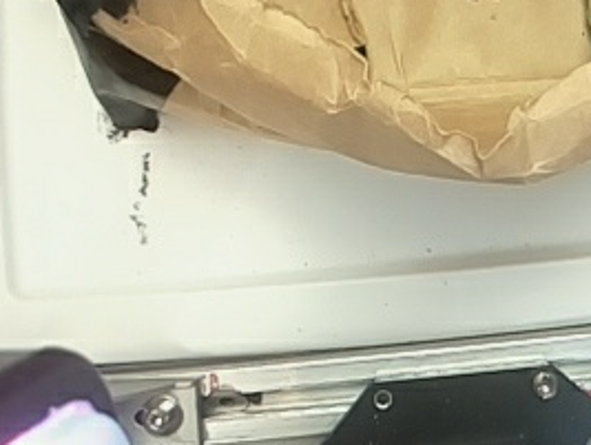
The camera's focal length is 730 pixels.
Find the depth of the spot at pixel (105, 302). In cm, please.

30.6 centimetres

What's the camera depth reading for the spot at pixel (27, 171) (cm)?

31.1 centimetres

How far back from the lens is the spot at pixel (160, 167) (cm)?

30.2 centimetres

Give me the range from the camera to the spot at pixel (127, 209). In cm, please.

30.4 centimetres

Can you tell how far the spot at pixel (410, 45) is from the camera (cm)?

28.8 centimetres

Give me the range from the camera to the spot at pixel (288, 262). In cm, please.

29.5 centimetres

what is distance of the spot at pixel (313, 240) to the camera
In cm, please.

29.4 centimetres

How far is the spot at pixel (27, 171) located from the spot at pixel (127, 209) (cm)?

4.6 centimetres

